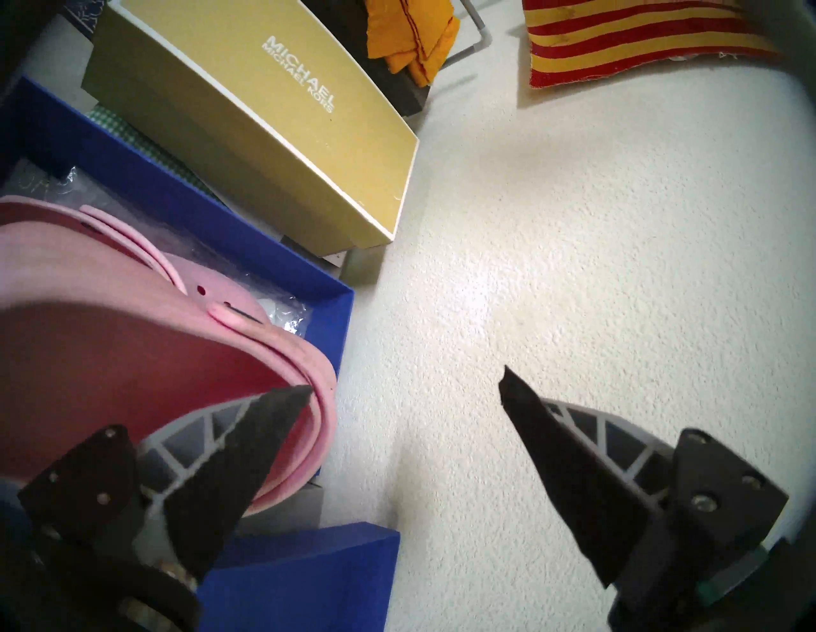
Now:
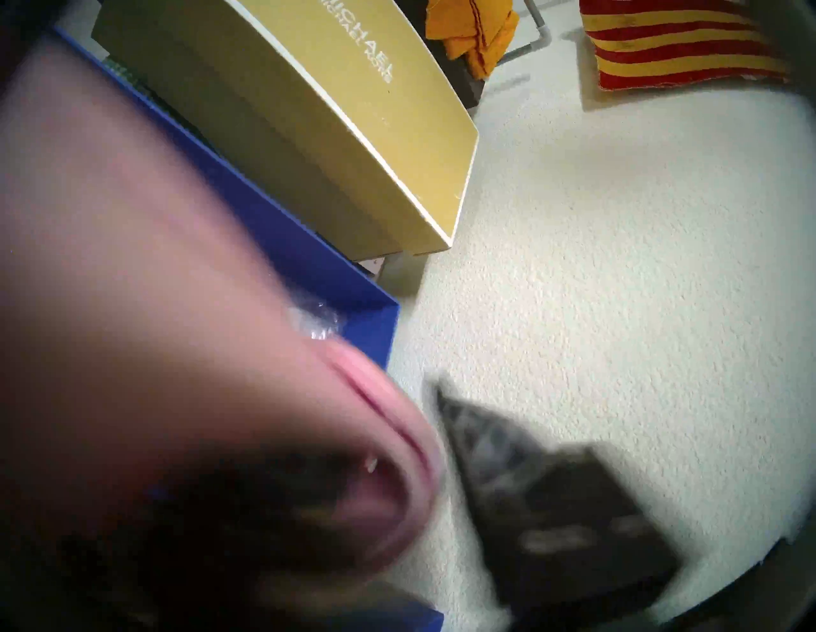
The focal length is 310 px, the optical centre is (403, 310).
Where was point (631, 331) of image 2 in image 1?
[539, 299]
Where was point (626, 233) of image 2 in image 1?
[540, 218]
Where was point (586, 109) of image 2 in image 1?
[520, 106]
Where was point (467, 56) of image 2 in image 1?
[409, 68]
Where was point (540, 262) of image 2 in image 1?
[472, 248]
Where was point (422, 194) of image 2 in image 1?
[364, 200]
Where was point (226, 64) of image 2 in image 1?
[199, 114]
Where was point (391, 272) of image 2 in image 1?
[354, 263]
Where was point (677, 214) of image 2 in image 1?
[585, 198]
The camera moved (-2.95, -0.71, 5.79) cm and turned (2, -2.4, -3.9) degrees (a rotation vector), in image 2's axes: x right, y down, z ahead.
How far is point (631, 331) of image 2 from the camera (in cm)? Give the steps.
In image 1: (539, 299)
Lens distortion: too large to triangulate
Depth by eye ≈ 19.6 cm
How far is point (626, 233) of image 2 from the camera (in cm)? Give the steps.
In image 1: (540, 218)
Lens distortion: too large to triangulate
Depth by eye ≈ 23.3 cm
